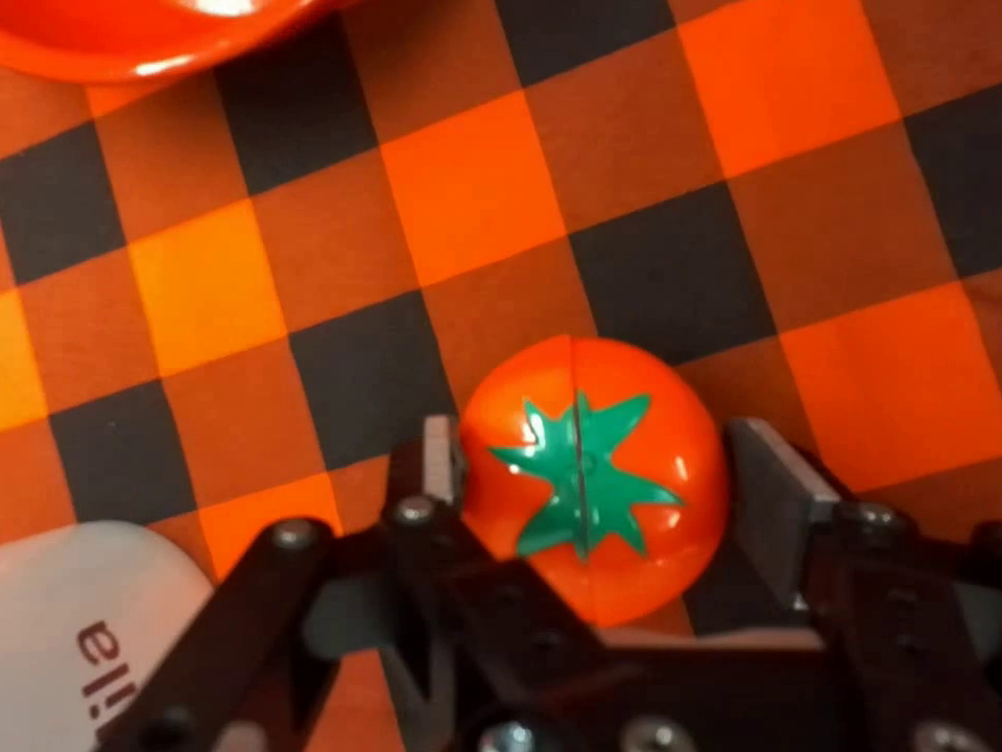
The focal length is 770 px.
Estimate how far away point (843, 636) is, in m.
0.096
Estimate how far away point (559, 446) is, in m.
0.150
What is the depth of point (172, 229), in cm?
22.2
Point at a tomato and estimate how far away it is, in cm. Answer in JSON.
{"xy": [597, 487], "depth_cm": 14.8}
